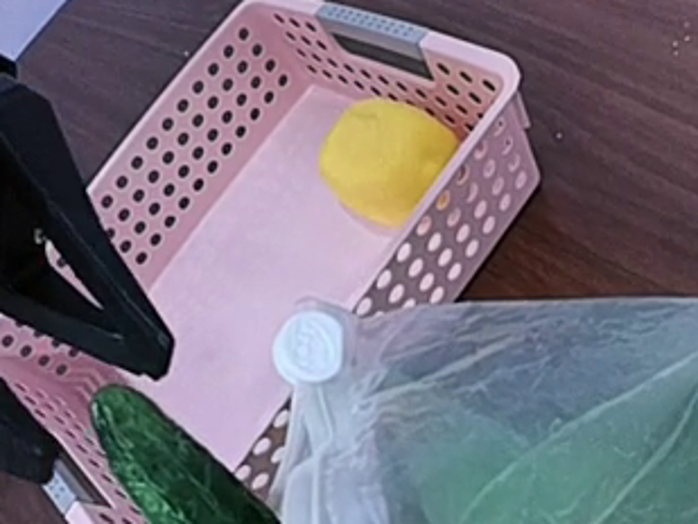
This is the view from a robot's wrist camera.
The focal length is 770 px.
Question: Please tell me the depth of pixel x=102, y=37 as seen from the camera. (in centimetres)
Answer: 69.5 centimetres or so.

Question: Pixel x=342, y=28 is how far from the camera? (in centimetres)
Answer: I'd say 41.5 centimetres.

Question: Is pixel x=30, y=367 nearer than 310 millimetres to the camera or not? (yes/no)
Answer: No

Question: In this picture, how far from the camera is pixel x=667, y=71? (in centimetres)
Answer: Estimated at 40.1 centimetres.

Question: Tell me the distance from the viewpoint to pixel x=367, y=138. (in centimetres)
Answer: Approximately 39.6 centimetres.

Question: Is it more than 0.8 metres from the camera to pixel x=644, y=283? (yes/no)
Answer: No

